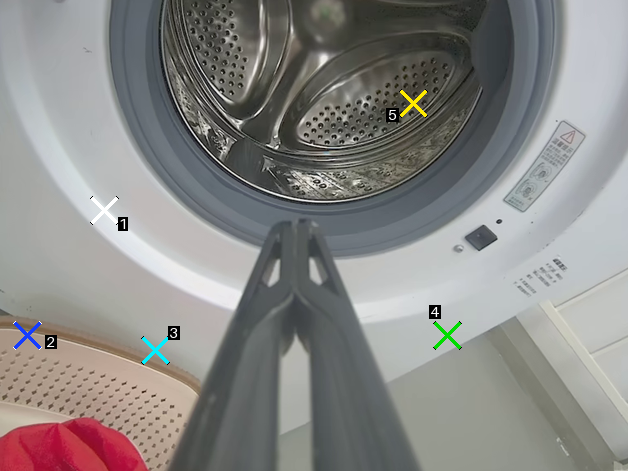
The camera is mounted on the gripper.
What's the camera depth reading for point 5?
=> Approximately 708 millimetres.
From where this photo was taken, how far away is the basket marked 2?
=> Approximately 394 millimetres.
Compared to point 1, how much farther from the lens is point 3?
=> Approximately 107 millimetres.
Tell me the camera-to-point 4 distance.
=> Approximately 458 millimetres.
